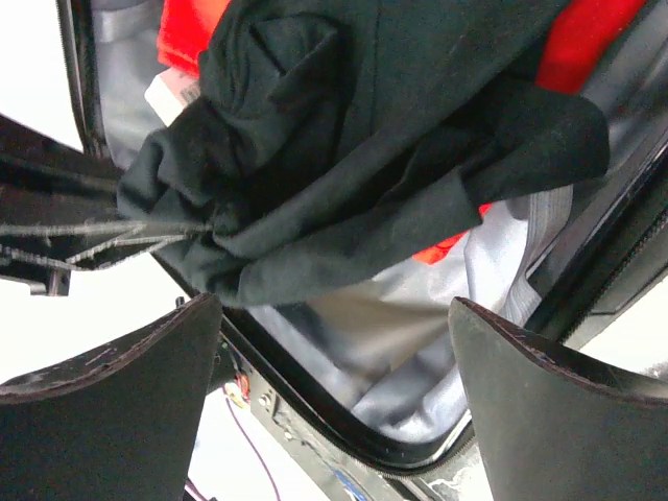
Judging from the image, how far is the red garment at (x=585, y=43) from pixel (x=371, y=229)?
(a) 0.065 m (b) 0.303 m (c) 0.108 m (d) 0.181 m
c
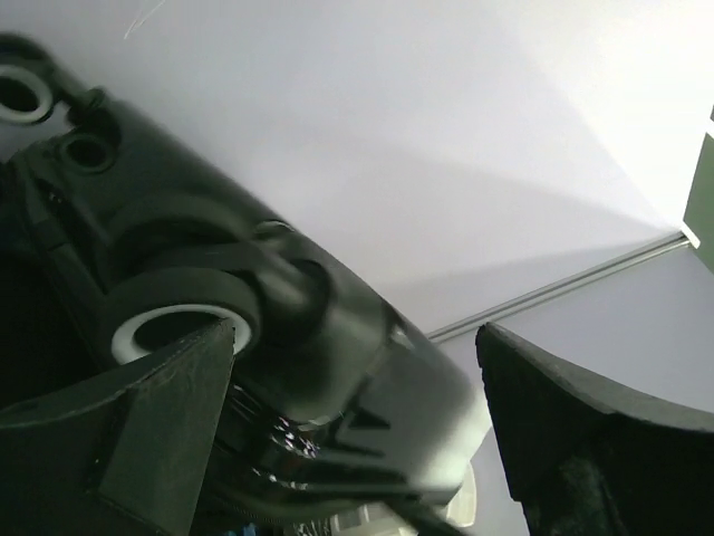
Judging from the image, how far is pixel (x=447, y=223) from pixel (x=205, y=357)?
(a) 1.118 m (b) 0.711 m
b
